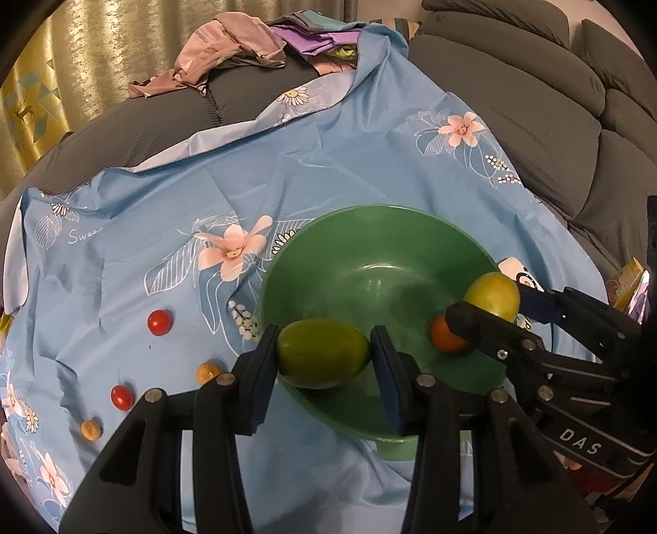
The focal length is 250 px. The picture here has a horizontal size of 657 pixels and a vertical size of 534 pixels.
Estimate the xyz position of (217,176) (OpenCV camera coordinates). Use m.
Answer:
(-0.204, -0.167, 0.403)

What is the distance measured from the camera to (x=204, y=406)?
0.198 feet

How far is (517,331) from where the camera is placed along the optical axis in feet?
0.283

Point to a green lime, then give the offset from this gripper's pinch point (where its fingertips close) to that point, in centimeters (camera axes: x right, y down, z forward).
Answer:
(322, 353), offset (-0.2, -0.1, -3.3)

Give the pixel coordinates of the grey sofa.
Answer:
[534,102]

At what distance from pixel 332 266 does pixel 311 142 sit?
0.994 ft

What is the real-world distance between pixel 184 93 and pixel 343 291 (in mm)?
534

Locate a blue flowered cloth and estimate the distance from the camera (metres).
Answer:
[287, 164], 0.389 metres

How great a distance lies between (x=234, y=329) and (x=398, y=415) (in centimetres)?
20.5

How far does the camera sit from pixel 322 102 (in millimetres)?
473

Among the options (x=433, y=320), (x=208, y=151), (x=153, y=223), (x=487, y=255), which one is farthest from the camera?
(x=208, y=151)

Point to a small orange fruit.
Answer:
[445,336]

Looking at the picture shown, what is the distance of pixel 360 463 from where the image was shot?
14.4 cm

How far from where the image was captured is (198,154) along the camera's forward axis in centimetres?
43.4

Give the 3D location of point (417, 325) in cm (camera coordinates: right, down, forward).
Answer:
(8.9, 5.7, 23.9)

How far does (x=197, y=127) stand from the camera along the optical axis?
0.424 metres

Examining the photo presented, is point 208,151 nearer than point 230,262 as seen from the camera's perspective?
No

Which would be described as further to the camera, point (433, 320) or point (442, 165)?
point (442, 165)

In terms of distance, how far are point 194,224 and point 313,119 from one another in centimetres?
33.5

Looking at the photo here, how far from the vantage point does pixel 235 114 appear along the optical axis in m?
0.452

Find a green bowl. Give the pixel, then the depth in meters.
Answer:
(369, 255), 0.268 meters

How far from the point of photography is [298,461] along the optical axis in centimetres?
15.2
